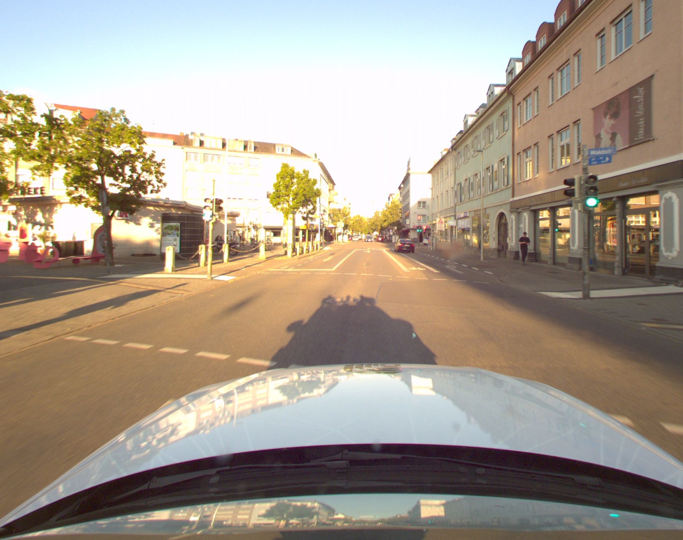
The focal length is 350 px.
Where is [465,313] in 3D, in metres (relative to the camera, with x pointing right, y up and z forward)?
(2.46, -0.83, 6.85)

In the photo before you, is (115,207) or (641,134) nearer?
(641,134)

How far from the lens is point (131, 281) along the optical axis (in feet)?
40.5

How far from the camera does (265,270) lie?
17646mm

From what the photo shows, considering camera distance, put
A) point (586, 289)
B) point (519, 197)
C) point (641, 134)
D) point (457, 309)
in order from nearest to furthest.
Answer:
point (457, 309), point (586, 289), point (641, 134), point (519, 197)

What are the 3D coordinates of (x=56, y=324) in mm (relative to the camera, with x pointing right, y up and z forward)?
(-5141, -926, 6958)

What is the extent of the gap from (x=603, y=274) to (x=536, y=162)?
27.4 feet

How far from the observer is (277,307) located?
774 centimetres

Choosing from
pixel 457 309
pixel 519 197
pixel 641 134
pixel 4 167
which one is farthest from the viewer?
pixel 4 167

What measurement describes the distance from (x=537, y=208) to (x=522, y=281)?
8927 mm

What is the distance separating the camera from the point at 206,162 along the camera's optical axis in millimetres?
61745

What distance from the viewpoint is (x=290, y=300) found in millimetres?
8514

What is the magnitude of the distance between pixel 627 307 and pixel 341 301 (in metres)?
6.18

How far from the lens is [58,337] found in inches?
243

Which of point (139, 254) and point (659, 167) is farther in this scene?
point (139, 254)

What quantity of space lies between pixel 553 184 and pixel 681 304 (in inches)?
435

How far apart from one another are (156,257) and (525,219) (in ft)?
76.4

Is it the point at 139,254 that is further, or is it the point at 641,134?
the point at 139,254

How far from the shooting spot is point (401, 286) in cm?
1037

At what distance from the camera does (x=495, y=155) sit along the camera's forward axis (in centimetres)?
2467

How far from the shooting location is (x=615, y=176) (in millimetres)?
12202

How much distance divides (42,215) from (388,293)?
28269 mm

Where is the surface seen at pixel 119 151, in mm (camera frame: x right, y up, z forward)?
(-11204, 6002, 18160)
